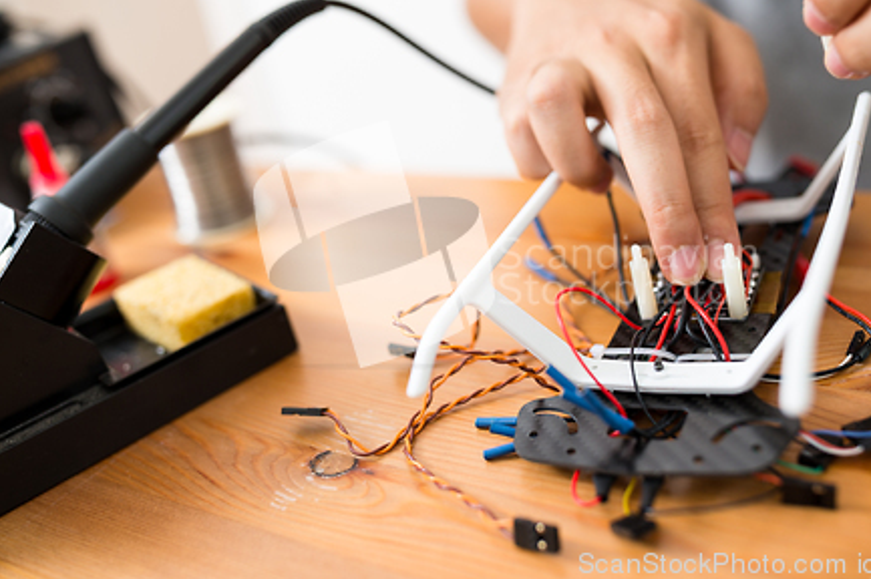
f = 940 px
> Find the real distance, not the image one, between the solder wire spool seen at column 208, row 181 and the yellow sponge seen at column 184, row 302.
about 13.2cm
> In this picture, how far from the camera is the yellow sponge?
about 33.5cm
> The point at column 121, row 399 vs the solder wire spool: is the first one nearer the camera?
yes
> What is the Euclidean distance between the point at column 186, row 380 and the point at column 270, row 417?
about 3.4cm
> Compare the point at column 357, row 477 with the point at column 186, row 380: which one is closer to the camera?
the point at column 357, row 477
